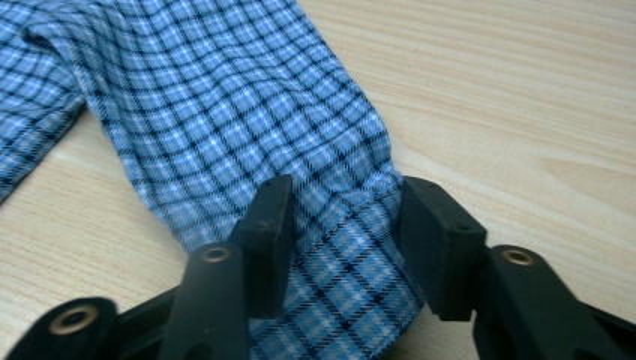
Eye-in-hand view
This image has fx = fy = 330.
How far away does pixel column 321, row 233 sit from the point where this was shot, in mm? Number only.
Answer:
91
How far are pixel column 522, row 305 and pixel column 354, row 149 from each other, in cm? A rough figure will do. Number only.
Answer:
7
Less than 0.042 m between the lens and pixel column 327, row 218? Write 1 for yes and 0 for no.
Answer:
0
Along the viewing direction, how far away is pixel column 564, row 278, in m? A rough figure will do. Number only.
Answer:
0.11
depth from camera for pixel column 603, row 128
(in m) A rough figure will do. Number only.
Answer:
0.14
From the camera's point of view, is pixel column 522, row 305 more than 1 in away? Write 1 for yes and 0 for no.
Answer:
1
